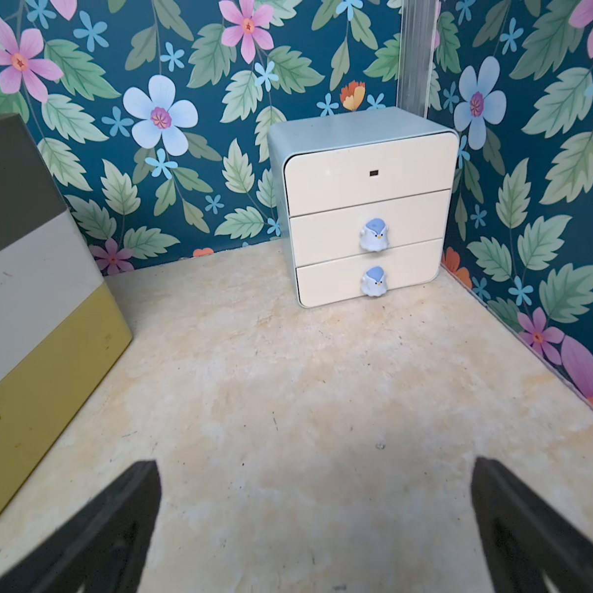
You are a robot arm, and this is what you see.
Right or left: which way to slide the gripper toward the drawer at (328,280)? Confirmed: right.
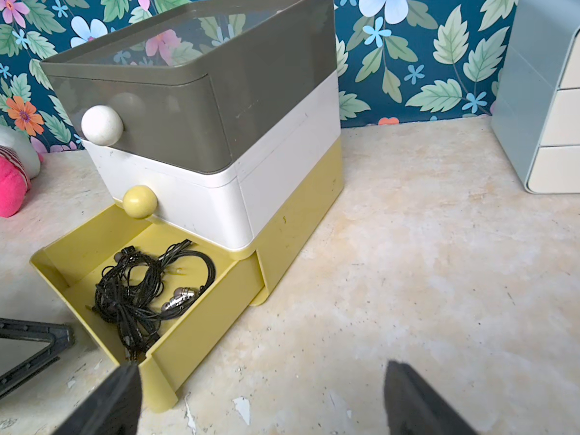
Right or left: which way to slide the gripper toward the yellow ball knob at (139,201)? Confirmed: left.
